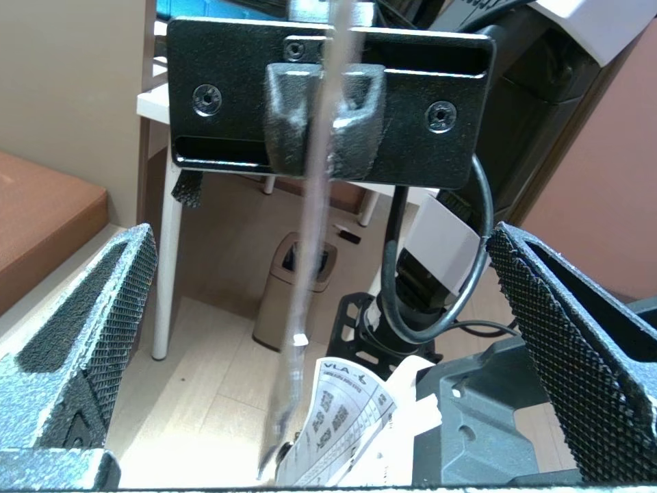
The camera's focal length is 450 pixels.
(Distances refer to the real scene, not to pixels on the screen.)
Please determine how far apart the spot at <265, 324> and the spot at <153, 351> are.
Somewhere around 0.315 metres.

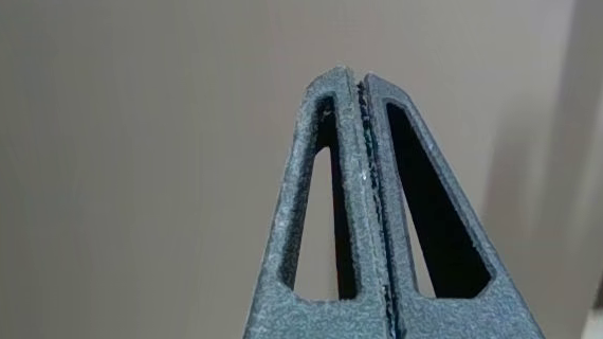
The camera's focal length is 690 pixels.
Please determine how far apart the spot at <432, 107> and the spot at <81, 150> are.
Somewhere around 0.245 metres.

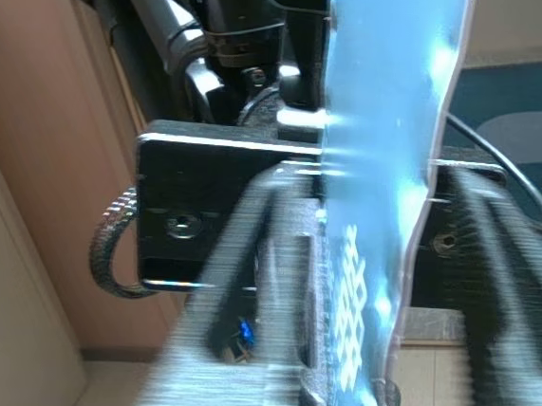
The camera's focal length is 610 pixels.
Please determine how far apart the spot at <66, 114> and the spot at <189, 173> are.
Somewhere around 1.074 metres.

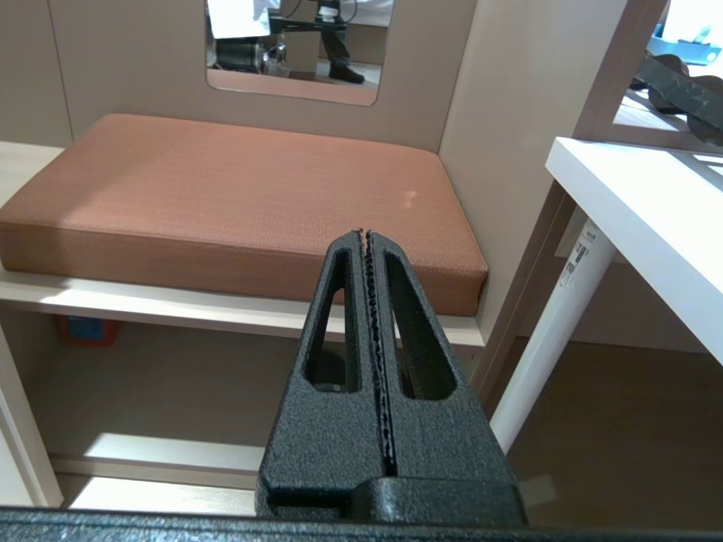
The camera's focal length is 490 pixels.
Please determine how far apart the brown cushion seen at <238, 196> and the spot at <296, 319> are.
Somewhere around 0.219 metres.

